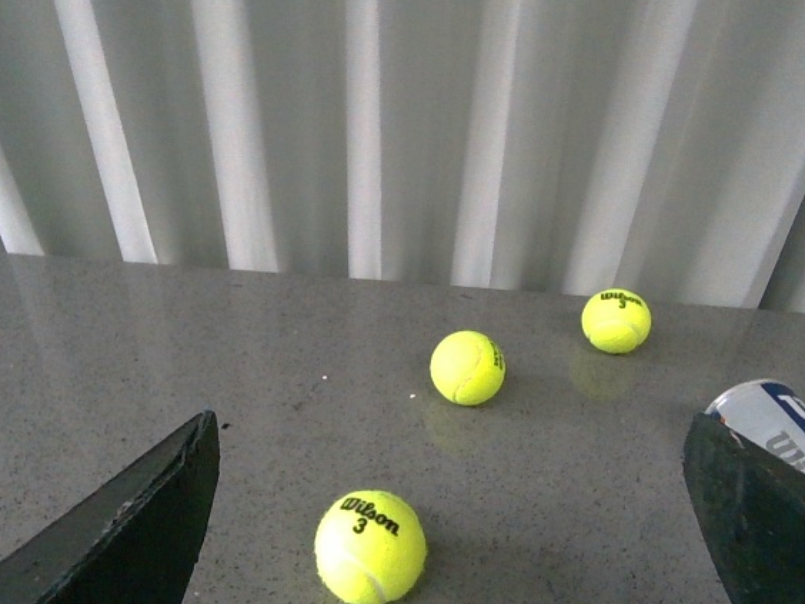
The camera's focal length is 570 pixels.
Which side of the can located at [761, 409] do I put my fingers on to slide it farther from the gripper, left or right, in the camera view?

left

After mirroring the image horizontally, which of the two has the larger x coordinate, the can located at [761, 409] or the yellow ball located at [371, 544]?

the yellow ball

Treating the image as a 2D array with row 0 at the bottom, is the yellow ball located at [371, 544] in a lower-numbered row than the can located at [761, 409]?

yes

